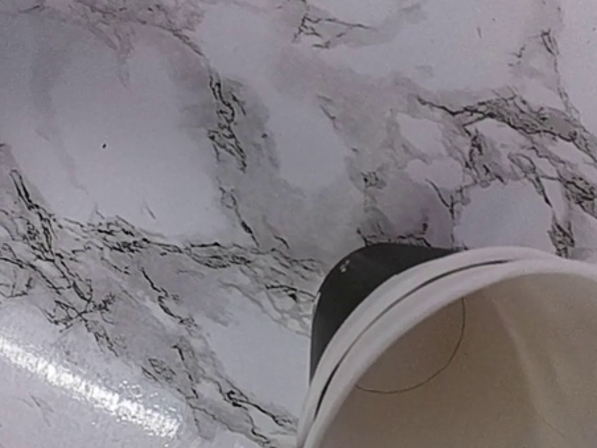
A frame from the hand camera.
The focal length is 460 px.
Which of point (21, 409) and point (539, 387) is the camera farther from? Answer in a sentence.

Between point (21, 409) and point (539, 387), the greater distance from the camera belongs to point (21, 409).

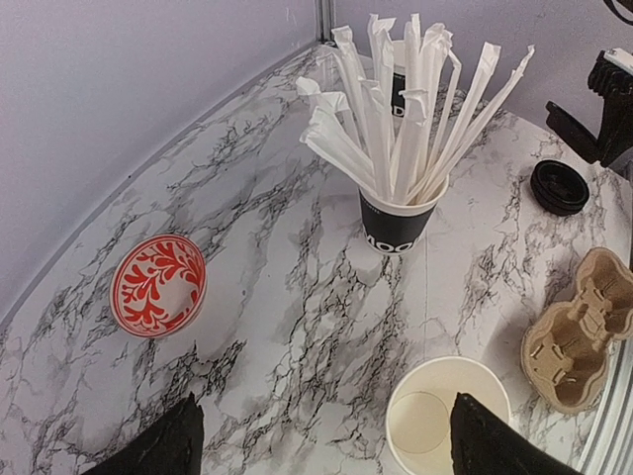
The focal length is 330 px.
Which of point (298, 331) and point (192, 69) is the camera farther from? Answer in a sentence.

Between point (298, 331) and point (192, 69), the greater distance from the camera belongs to point (192, 69).

